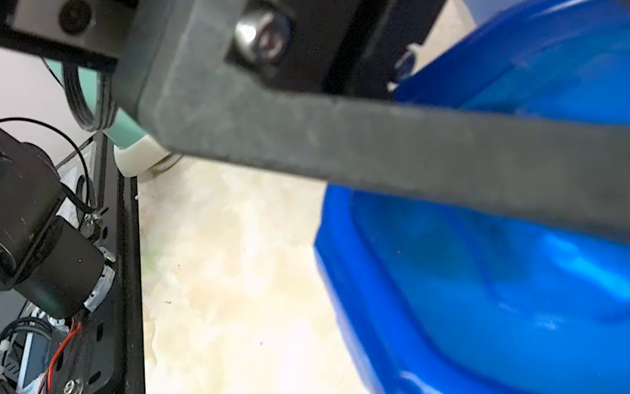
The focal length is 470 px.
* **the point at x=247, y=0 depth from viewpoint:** 6 cm
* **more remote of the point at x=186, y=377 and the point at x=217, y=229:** the point at x=217, y=229
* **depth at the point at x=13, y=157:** 29 cm
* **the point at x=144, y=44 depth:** 7 cm
